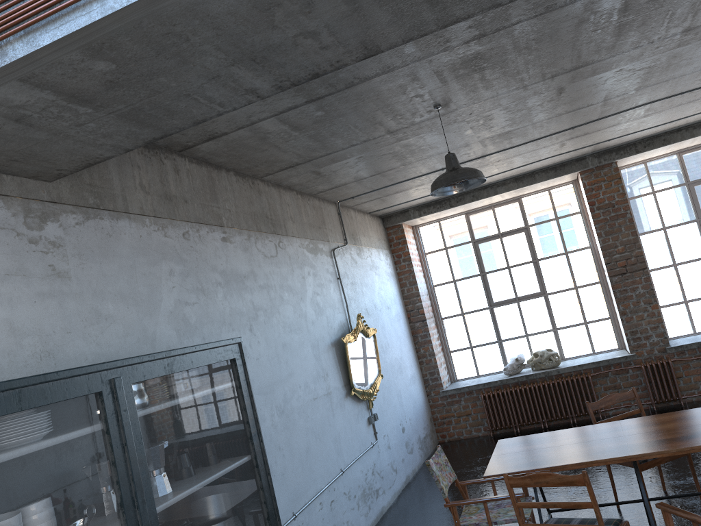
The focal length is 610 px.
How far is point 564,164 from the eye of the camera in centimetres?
940

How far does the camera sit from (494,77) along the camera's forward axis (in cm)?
498

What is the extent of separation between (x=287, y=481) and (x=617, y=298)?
20.4ft

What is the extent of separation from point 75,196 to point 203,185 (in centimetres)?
154

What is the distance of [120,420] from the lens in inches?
110

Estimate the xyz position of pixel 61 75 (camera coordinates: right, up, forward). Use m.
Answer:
(-1.15, 0.75, 2.42)

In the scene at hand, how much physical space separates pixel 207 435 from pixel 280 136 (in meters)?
2.69

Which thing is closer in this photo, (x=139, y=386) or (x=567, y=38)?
(x=139, y=386)

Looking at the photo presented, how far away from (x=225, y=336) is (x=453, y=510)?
7.46 feet

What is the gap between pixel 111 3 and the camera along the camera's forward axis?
6.85 ft

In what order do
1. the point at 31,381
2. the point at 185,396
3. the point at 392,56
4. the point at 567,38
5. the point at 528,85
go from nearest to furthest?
the point at 31,381 < the point at 185,396 < the point at 392,56 < the point at 567,38 < the point at 528,85

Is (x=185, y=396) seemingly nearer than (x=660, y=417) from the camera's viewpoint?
Yes

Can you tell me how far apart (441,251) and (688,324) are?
13.4 ft

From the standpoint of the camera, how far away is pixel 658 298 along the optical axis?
970 centimetres

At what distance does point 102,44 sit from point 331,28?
912 mm

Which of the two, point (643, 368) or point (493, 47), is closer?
point (493, 47)

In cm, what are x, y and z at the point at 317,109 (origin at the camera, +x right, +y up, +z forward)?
(-25, 120, 475)

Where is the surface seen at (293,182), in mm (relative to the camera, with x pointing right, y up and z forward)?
(-636, 895, 6755)

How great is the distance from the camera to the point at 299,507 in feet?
17.4

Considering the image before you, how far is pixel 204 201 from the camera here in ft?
16.8

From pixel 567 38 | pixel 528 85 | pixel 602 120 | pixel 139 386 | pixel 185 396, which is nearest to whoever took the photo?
pixel 139 386

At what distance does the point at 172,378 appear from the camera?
3265 millimetres

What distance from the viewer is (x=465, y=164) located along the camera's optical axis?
7915 millimetres
